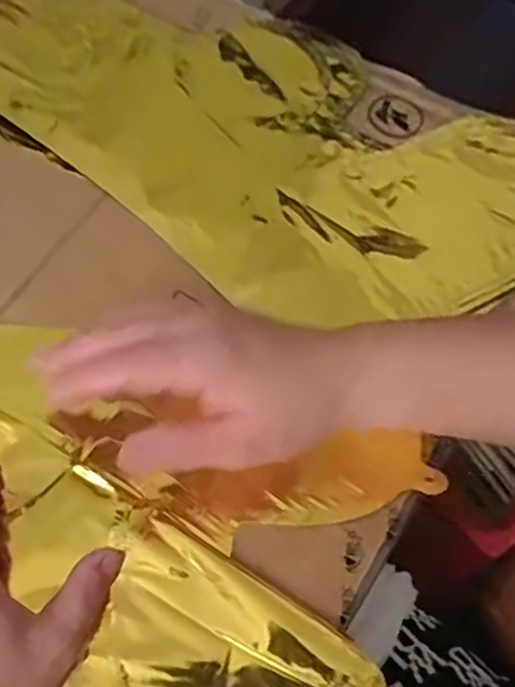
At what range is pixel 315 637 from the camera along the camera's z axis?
1.024 ft

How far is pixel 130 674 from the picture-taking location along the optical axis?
29.0 centimetres

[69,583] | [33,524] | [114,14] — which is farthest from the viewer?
[114,14]

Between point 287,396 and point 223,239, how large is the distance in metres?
0.153

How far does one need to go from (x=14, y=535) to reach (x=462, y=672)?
1.100ft

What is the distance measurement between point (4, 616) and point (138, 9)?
17.29 inches

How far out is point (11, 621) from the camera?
265 millimetres

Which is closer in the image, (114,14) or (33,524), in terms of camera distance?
(33,524)

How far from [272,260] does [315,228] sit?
0.037 m

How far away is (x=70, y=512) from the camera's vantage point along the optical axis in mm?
328

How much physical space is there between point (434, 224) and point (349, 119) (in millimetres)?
103

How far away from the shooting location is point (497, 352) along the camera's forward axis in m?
0.329

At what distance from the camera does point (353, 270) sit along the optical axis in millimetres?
431

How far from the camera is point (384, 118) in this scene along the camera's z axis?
51.2 cm

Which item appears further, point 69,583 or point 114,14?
point 114,14

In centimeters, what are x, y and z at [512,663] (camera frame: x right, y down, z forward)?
(24.5, 31.2, 64.4)

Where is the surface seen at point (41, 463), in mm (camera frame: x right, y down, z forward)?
(-112, 64, 339)

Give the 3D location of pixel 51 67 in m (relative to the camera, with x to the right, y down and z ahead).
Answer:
(-0.143, -0.181, 0.494)

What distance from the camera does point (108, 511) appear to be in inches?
13.02

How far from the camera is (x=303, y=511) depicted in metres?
0.348

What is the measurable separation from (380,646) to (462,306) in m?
0.237

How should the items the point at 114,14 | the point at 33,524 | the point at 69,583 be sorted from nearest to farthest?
the point at 69,583
the point at 33,524
the point at 114,14
